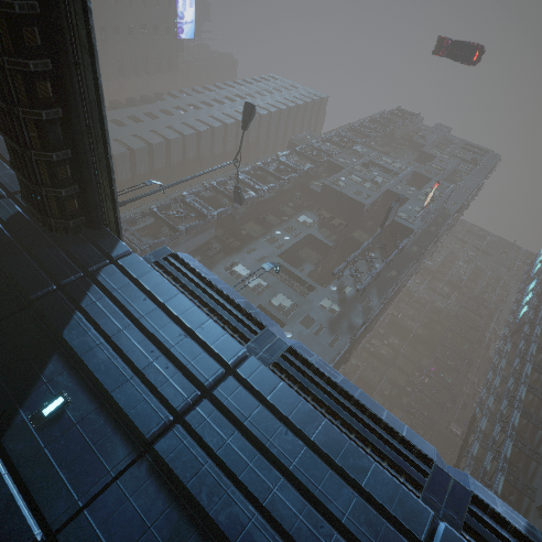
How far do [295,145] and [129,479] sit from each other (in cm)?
5138

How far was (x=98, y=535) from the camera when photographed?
299 inches

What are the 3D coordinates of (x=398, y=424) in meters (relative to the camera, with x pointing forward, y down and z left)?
(10.98, 4.52, -3.78)

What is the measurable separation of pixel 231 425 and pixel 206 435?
68 cm

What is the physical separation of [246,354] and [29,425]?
5.68 metres

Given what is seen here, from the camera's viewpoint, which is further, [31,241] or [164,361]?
[31,241]

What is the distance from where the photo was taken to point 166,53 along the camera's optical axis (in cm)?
7475

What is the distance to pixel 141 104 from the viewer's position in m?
58.1

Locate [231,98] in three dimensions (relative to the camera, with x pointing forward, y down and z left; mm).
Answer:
(66970, -34245, 7752)

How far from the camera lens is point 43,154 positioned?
35.0 ft

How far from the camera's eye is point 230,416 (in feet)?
31.4

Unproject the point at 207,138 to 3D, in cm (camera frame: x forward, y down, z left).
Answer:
(5616, -2198, 1044)

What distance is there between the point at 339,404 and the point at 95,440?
21.9 feet

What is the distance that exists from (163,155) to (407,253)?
36713mm

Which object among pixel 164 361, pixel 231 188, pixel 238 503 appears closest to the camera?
pixel 238 503

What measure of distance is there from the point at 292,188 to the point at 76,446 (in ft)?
127

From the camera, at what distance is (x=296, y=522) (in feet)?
26.7

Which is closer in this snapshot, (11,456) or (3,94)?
(11,456)

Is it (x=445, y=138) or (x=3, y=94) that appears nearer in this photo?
(x=3, y=94)

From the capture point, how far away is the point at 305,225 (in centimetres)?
4081

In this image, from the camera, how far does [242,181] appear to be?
4049cm

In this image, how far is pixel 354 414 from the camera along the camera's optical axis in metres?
10.7

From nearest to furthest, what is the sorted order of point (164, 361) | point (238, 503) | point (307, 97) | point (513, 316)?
point (238, 503) < point (164, 361) < point (513, 316) < point (307, 97)
